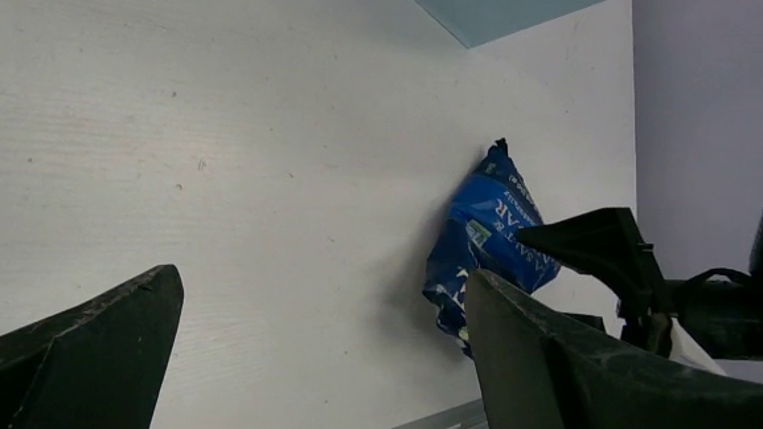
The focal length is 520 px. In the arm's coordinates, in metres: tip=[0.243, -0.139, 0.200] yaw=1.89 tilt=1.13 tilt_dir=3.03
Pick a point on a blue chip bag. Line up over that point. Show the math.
Blue chip bag: pixel (491, 205)
Spot straight below the gripper: (113, 269)
Offset right in the image ~ 0.293 m
Offset up in the image ~ 0.053 m
Image right, in the arm's axes = (cos(yaw), sin(yaw)) = (cos(1.89), sin(1.89)) = (-0.314, 0.949)
Image up, in the arm's axes = (-sin(yaw), cos(yaw)) = (-0.949, -0.314)
Move = offset right * image right + offset up * image up = 0.293 * (-0.314, 0.949) + 0.053 * (-0.949, -0.314) = (-0.142, 0.261) m
New position = tip + move = (0.243, -0.139) + (-0.142, 0.261) = (0.101, 0.122) m
Distance to move = sqrt((-0.142)**2 + 0.261**2) = 0.297 m
Already lined up (within 0.02 m)? 0.297 >= 0.02, so no
